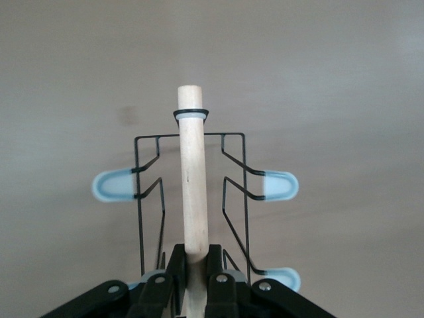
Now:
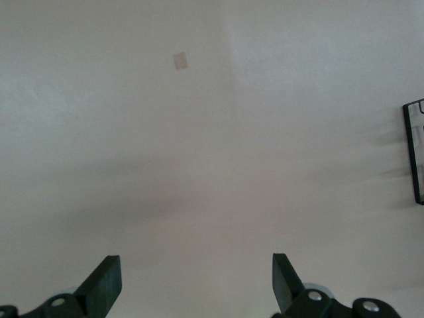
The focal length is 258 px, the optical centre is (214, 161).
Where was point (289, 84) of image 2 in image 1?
[259, 138]
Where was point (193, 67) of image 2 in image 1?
[142, 122]
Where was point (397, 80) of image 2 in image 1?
[388, 128]
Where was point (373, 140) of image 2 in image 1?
[367, 200]
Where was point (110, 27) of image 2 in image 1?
[44, 80]
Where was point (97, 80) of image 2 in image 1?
[29, 141]
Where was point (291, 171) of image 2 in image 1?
[269, 242]
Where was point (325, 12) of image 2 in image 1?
[296, 55]
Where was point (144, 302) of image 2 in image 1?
out of view
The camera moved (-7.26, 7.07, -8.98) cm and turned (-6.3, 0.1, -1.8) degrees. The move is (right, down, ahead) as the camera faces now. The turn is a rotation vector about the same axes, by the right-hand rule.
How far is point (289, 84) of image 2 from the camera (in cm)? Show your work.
Match in image 1: (259, 138)
Lens distortion: small
Corrected for the turn = (259, 138) rotated by (6.3, -0.1, 1.8) degrees = (260, 110)
Parallax in x = 260 - 289 = -29 px
Pixels from centre = 260 - 214 = 46 px
Depth = (focal length · move right - pixels from centre · move ahead) / parallax = (258 · (-7.26) - 46 · (-8.98)) / (-29) = (-1873.08 - (-413.08)) / (-29) = -1460 / (-29) = 50.3 cm
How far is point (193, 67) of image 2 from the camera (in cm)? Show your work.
Match in image 1: (142, 122)
Lens distortion: small
Corrected for the turn = (142, 122) rotated by (6.3, -0.1, 1.8) degrees = (142, 90)
Parallax in x = 142 - 193 = -51 px
Pixels from centre = 142 - 214 = -72 px
Depth = (focal length · move right - pixels from centre · move ahead) / parallax = (258 · (-7.26) - (-72) · (-8.98)) / (-51) = (-1873.08 - 646.56) / (-51) = -2519.64 / (-51) = 49.4 cm
